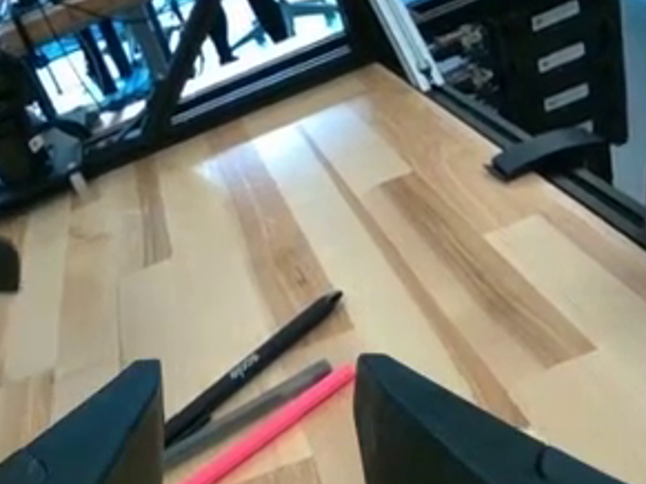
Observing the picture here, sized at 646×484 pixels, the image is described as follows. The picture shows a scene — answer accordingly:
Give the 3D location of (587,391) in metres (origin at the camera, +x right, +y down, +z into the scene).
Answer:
(0.107, 0.062, 0.315)

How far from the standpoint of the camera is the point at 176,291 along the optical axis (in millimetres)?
471

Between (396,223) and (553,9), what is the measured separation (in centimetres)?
34.6

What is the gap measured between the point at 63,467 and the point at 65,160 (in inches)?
25.96

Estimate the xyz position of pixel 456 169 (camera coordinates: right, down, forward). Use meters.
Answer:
(0.086, -0.048, 0.504)

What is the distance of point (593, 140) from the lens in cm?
45.7

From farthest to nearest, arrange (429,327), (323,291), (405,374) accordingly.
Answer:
(323,291) > (429,327) > (405,374)

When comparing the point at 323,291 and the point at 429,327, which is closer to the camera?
the point at 429,327

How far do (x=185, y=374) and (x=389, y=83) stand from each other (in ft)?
1.25

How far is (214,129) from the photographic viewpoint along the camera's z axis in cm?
71.2

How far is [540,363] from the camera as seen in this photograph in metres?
0.34

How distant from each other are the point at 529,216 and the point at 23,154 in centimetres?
47.2

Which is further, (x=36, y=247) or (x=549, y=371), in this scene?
(x=36, y=247)

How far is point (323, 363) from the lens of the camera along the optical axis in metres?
0.37

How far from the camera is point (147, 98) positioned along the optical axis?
687 mm

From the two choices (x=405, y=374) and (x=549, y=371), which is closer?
(x=405, y=374)

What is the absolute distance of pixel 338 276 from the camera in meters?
0.43

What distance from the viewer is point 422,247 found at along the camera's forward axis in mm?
437

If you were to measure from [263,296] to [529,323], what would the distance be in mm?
154

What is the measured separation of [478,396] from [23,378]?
279mm

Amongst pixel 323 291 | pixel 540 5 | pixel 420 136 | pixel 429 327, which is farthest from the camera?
pixel 540 5

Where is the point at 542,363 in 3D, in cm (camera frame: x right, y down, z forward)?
(9.5, 5.4, 33.5)

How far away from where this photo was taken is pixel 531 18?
70.1 centimetres
